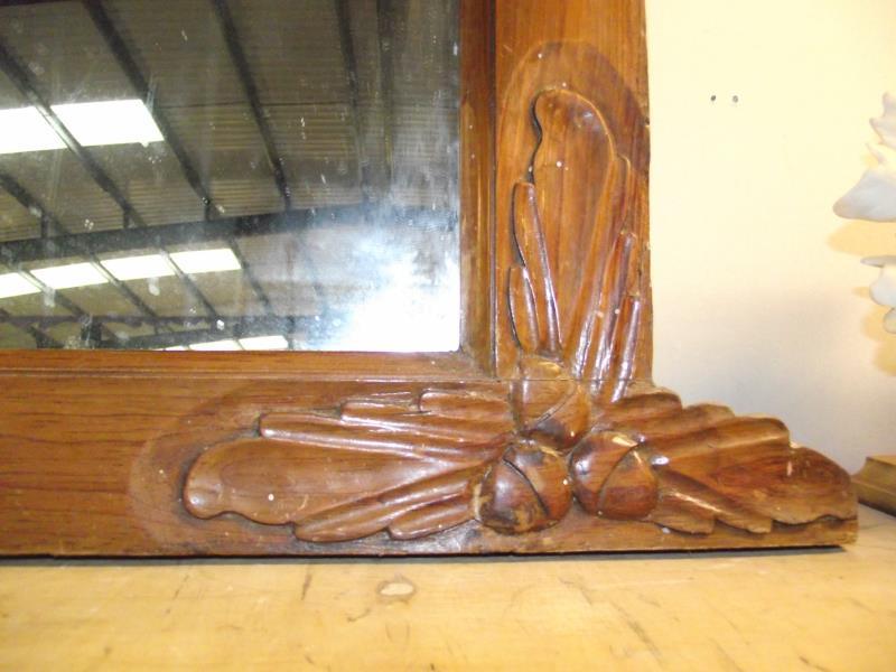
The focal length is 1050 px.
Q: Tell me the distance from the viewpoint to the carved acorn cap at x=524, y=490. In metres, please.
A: 0.692 metres
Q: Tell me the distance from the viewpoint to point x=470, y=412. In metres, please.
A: 0.703 metres
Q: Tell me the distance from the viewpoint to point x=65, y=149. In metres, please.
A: 0.762 metres
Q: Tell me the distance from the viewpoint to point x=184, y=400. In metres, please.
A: 0.695 metres
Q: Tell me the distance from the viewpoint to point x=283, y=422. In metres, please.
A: 0.691 metres
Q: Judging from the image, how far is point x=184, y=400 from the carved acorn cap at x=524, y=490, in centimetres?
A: 23.3 centimetres
